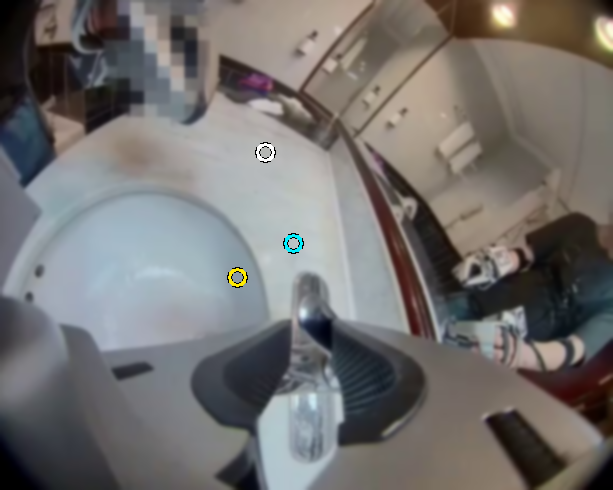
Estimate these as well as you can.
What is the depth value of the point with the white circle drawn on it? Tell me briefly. I'd estimate 40.4 cm.
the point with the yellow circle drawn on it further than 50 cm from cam nope
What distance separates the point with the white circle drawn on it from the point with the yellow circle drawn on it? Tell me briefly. Around 35.6 cm, point to point.
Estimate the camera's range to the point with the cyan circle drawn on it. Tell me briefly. That's 29.3 cm.
